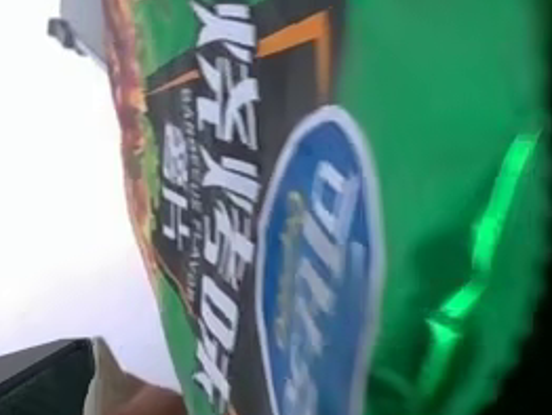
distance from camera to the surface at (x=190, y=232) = 16 cm
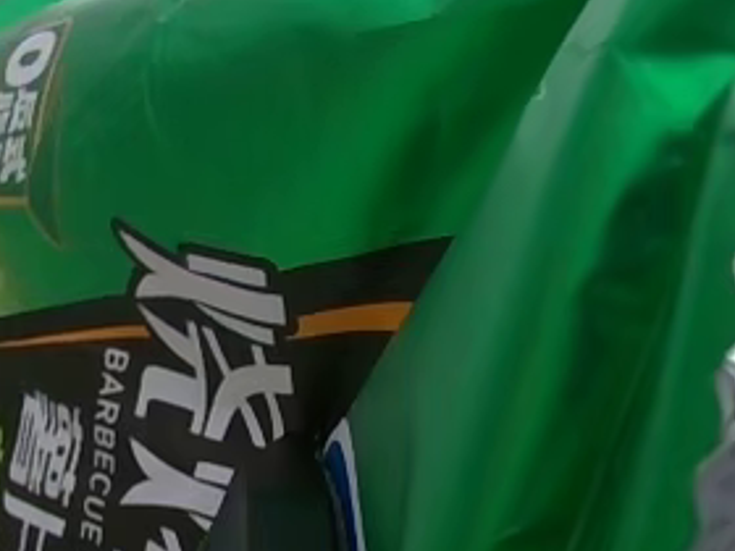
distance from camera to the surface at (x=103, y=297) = 11 cm
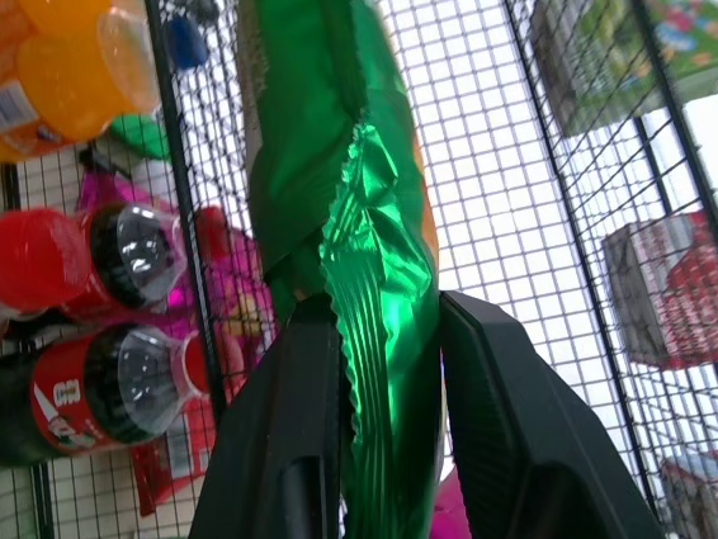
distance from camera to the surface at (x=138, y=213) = 26 cm
